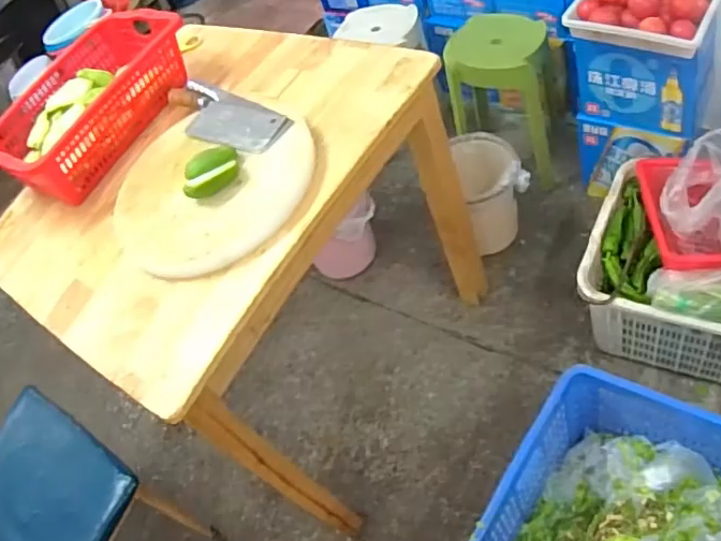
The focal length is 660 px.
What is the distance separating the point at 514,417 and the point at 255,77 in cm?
86.0

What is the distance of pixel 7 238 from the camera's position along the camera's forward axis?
0.991m

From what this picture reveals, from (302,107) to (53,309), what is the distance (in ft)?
1.651

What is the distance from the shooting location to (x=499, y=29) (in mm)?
1449

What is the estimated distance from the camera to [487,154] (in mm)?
1522

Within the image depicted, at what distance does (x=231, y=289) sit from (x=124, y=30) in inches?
23.77

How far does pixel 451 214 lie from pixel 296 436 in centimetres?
59.2

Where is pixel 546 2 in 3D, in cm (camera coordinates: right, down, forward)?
(43.1, -65.6, 147.2)

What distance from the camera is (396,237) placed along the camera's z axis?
170.4 cm

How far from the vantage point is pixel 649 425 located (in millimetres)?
1072

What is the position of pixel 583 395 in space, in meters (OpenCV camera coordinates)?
(0.382, 0.223, 1.096)

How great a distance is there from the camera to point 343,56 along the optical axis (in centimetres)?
113.7

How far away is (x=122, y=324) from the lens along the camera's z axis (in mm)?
862

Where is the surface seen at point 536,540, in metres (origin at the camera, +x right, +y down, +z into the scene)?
(0.287, 0.487, 1.079)

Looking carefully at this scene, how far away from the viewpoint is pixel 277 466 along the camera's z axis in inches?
39.53

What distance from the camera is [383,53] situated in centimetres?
110.7
